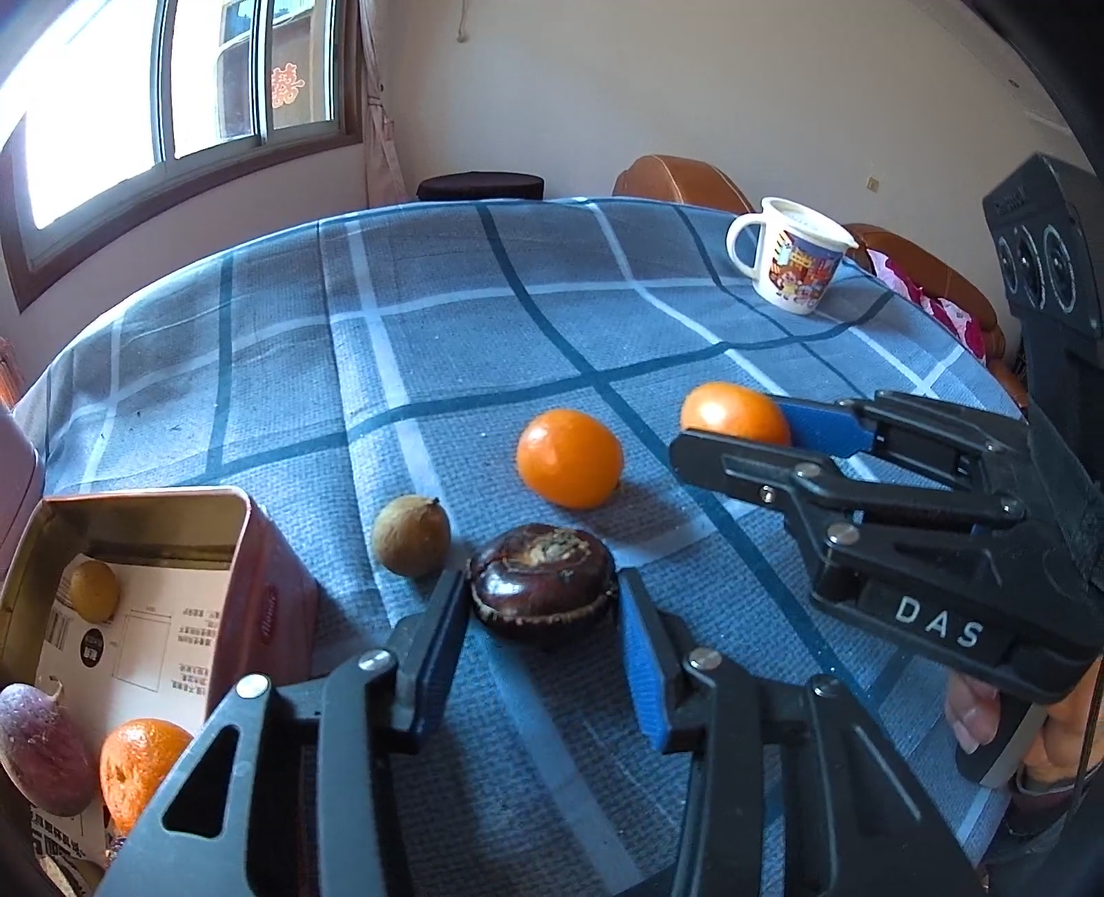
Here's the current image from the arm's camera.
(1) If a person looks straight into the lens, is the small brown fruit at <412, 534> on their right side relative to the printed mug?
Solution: yes
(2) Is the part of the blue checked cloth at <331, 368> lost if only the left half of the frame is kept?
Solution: no
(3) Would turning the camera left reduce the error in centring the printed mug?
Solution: no
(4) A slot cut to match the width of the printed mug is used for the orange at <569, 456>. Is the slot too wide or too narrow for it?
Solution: too wide
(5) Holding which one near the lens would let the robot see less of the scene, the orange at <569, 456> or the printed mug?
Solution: the printed mug
